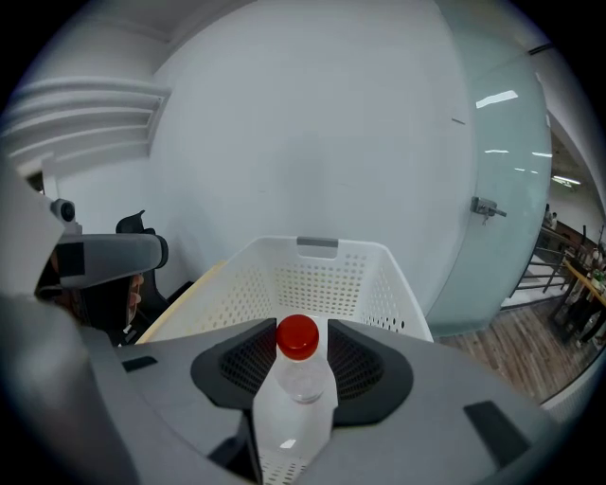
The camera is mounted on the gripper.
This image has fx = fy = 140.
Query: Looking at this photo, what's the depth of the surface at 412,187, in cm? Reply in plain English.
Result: Approximately 56.2 cm.
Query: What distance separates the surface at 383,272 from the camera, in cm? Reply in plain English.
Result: Looks like 22.8 cm.
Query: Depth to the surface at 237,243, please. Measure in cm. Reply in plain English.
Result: 99.7 cm.
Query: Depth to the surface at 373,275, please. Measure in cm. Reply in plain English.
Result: Roughly 26.2 cm from the viewpoint.
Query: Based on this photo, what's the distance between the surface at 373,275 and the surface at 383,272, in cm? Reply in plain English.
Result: That's roughly 3.6 cm.
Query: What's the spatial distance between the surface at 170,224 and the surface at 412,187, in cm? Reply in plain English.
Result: The distance is about 192.9 cm.
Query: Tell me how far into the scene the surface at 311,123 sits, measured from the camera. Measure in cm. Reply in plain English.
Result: Looks like 55.4 cm.
